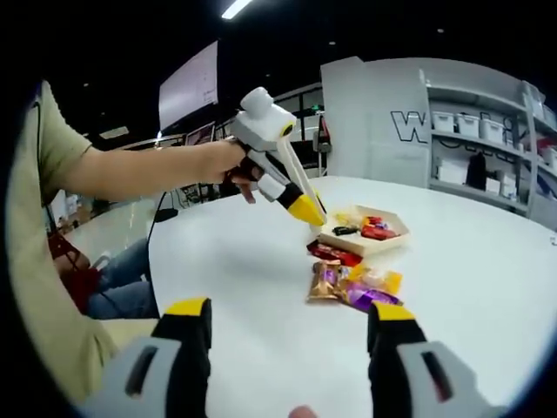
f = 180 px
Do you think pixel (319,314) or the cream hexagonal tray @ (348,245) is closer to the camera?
It's pixel (319,314).

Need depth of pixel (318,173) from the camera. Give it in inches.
That's 109.7 inches.

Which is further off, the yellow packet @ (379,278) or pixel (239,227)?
I'd go with pixel (239,227).

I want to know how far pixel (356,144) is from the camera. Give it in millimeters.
I'd estimate 2401 millimeters.

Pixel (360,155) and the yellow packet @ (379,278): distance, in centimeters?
Around 261.5 centimeters, point to point.

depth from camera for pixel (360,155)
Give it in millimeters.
It's about 2415 millimeters away.

